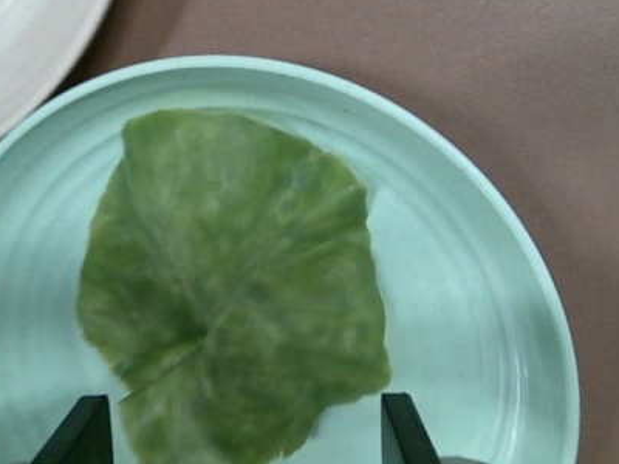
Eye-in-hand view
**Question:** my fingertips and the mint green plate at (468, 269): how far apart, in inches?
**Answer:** About 2.8 in

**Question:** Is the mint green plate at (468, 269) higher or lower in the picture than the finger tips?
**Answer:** Higher

